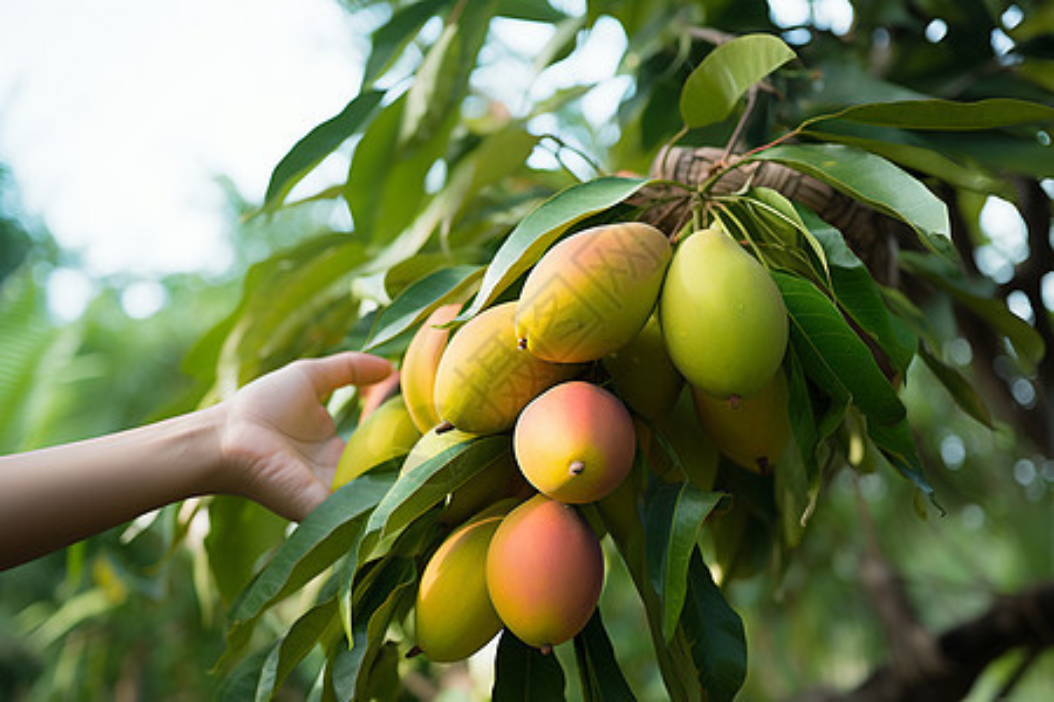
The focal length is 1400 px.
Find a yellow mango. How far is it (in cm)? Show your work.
Location: (591, 293)
Endpoints: (523, 347), (664, 235)
Size in the image = sqrt((664 - 523)^2 + (347 - 235)^2) = 180 px
Actual size ≈ 11.3 cm
Depth = focal length * actual size / size in the image = 1400 * 11.3 / 180 = 87.9 cm
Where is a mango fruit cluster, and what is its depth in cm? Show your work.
Location: (575, 415)
Endpoints: (415, 635), (734, 242)
Size in the image = sqrt((734 - 415)^2 + (635 - 242)^2) = 506 px
Actual size ≈ 32.2 cm
Depth = focal length * actual size / size in the image = 1400 * 32.2 / 506 = 89.1 cm
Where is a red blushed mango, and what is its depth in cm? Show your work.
Location: (544, 572)
Endpoints: (544, 497), (546, 649)
Size in the image = sqrt((546 - 544)^2 + (649 - 497)^2) = 152 px
Actual size ≈ 9.4 cm
Depth = focal length * actual size / size in the image = 1400 * 9.4 / 152 = 86.6 cm
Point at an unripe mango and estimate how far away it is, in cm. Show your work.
Location: (722, 317)
Endpoints: (699, 232), (743, 396)
Size in the image = sqrt((743 - 699)^2 + (396 - 232)^2) = 170 px
Actual size ≈ 10.6 cm
Depth = focal length * actual size / size in the image = 1400 * 10.6 / 170 = 87.3 cm
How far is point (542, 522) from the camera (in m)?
0.881
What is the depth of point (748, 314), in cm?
86.6
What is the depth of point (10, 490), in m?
1.001
